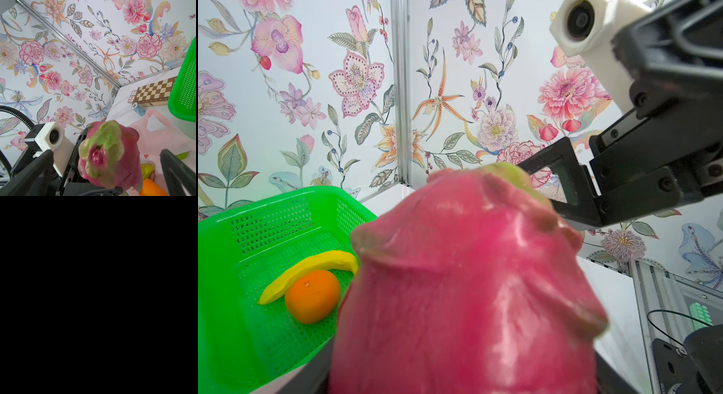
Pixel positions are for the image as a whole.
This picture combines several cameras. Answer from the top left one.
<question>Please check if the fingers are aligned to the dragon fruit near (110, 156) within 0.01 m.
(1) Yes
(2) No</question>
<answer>2</answer>
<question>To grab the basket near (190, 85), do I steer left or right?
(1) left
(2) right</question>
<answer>2</answer>
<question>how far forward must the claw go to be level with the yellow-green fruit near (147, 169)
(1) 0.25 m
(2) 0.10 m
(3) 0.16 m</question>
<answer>3</answer>
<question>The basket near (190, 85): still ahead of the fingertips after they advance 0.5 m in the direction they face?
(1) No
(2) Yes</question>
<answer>1</answer>
